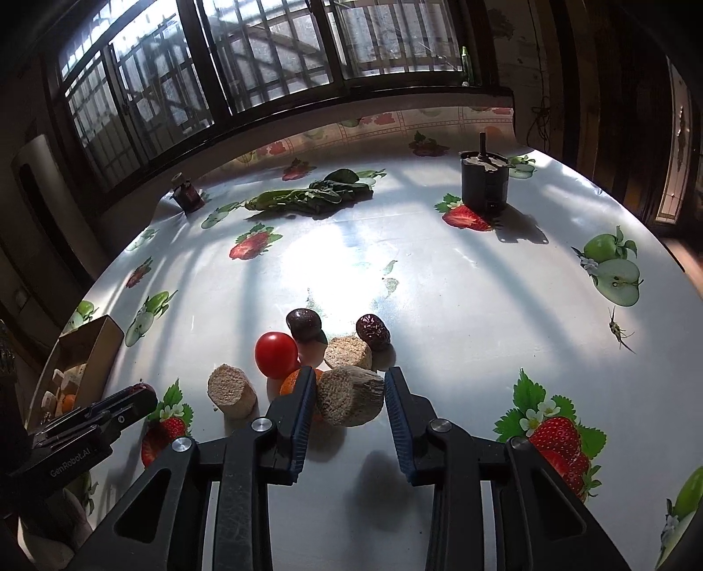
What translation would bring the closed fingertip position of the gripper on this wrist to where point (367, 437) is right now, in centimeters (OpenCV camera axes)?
(1.0, 3.9, 0.9)

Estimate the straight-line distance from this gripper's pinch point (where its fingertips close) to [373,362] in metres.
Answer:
0.045

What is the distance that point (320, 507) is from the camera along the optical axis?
4.47 inches

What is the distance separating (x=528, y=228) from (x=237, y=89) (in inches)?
55.61

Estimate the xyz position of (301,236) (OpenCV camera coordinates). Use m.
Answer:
(-0.053, -0.076, 0.301)

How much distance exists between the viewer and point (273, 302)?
23.3 centimetres

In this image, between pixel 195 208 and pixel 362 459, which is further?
pixel 195 208

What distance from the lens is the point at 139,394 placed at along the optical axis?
5.52 inches

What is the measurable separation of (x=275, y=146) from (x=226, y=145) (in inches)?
29.64

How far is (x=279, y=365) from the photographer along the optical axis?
0.540ft

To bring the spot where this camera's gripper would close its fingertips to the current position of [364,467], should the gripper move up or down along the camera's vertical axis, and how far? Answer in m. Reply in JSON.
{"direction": "down", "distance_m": 0.052}

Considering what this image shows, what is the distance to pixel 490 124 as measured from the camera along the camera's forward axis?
15.48 inches

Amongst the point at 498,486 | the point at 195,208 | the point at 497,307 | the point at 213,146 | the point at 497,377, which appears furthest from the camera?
the point at 213,146

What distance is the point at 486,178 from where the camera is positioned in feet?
0.770

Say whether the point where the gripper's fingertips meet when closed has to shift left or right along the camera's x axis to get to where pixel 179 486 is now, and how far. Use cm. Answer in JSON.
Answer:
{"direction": "left", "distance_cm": 4.2}

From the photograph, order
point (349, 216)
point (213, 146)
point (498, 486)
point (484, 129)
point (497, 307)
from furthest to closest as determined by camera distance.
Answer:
point (213, 146) → point (484, 129) → point (349, 216) → point (497, 307) → point (498, 486)

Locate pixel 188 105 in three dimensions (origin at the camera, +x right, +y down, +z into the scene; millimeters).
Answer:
(-844, -1052, 955)

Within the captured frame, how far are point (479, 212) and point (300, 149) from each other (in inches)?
16.23

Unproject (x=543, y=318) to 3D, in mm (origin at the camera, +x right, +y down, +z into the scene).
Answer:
(143, 11, 158)

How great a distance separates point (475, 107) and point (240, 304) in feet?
1.730

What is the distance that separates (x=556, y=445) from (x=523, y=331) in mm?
82

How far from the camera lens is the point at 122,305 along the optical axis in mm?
320

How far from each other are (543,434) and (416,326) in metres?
0.113

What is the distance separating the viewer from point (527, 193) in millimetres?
276

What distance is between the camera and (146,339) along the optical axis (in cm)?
24.2

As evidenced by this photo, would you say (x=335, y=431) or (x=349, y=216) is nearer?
(x=335, y=431)

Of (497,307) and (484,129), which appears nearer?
(497,307)
